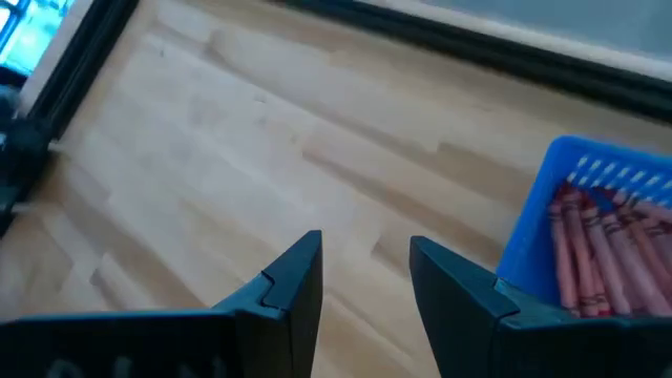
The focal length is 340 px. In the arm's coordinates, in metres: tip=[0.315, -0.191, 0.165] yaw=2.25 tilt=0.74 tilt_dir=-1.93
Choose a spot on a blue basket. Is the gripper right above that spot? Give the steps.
Blue basket: at (582, 161)
Going straight down, the gripper lands at: (453, 266)
Gap right in the image: about 0.086 m
Gap up in the image: about 0.060 m
Image right, in the arm's axes = (cos(yaw), sin(yaw)) = (cos(2.25), sin(2.25)) = (-0.628, 0.778)
Image up, in the arm's axes = (-sin(yaw), cos(yaw)) = (-0.778, -0.628)
Move = gap right * image right + gap up * image up = 0.086 * (-0.628, 0.778) + 0.060 * (-0.778, -0.628) = (-0.101, 0.029) m
Goal = tip + move = (0.315, -0.191) + (-0.101, 0.029) = (0.214, -0.162) m
Distance to move = sqrt((-0.101)^2 + 0.029^2) = 0.105 m
Lined up (within 0.02 m)? 0.105 >= 0.02, so no
